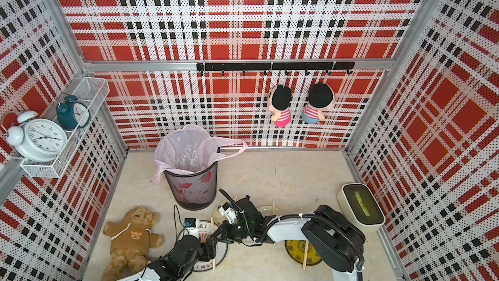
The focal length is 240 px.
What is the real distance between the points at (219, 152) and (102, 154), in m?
0.591
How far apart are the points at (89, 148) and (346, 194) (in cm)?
107.6
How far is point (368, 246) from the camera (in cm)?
91.6
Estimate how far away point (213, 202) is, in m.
1.036
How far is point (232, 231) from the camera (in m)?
0.823
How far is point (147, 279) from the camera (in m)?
0.580
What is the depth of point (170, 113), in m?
1.123
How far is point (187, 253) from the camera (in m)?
0.659
